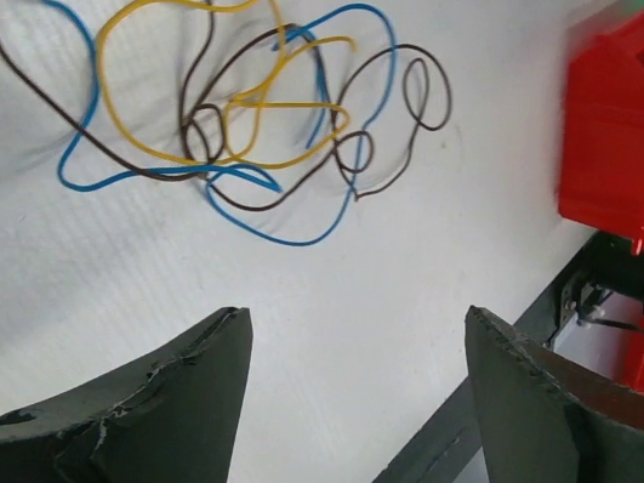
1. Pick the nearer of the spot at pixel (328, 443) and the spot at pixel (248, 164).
The spot at pixel (248, 164)
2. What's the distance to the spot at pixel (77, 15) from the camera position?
0.177 m
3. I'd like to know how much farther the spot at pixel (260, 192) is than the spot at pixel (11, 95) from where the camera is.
0.074 m
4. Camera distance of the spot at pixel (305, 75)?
0.242 m
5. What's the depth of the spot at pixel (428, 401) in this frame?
0.427 m
